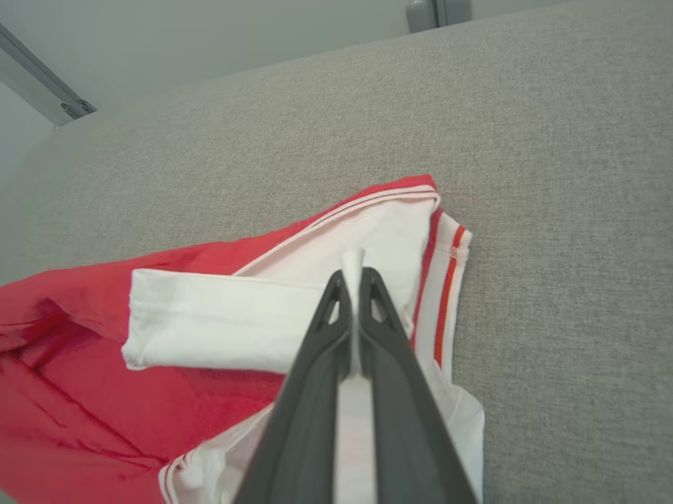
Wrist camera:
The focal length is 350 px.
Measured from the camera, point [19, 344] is 9.5 inches away.
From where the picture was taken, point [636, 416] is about 4.9 inches away.
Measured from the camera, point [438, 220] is 6.7 inches away.
